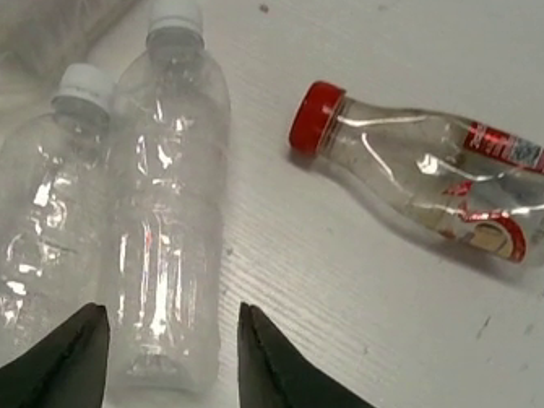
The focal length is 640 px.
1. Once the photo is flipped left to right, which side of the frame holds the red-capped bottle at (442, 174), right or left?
left
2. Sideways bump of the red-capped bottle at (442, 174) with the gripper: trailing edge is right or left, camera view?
left
